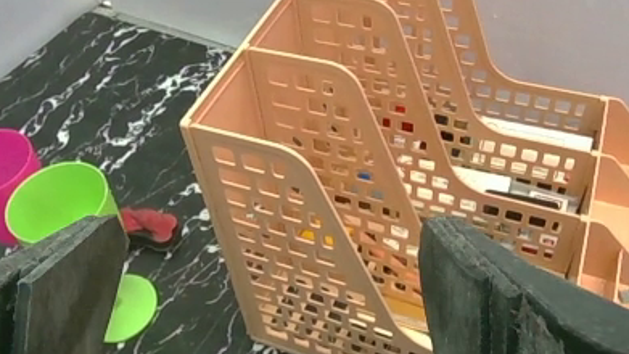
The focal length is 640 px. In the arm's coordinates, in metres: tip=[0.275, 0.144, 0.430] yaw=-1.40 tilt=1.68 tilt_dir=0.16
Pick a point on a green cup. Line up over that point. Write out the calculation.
Green cup: at (63, 193)
Going straight down, the gripper lands: below the image
Offset right in the image ≈ -0.217 m
Offset up in the image ≈ 0.270 m
Image right, in the arm's axes = (cos(yaw), sin(yaw)) = (cos(-1.40), sin(-1.40)) = (0.170, -0.985)
Image up, in the arm's axes = (-sin(yaw), cos(yaw)) = (0.985, 0.170)
Move = offset right × image right + offset up × image up = -0.217 × (0.170, -0.985) + 0.270 × (0.985, 0.170) = (0.229, 0.260) m
Goal = tip + move = (0.275, 0.144) + (0.229, 0.260) = (0.504, 0.404) m
Length of the move = √(0.229² + 0.260²) = 0.346 m
Lined up to begin with (within 0.02 m)? 0.346 ≥ 0.02, so no
